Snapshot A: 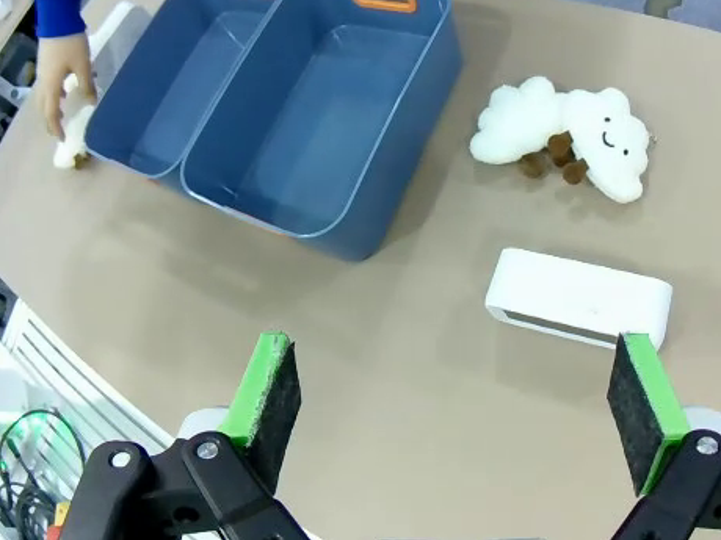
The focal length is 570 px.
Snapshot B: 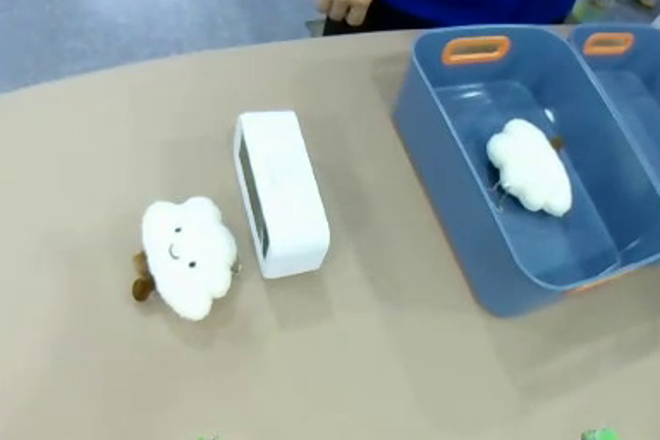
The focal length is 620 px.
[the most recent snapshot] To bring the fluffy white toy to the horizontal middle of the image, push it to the left.
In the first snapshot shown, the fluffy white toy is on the right.
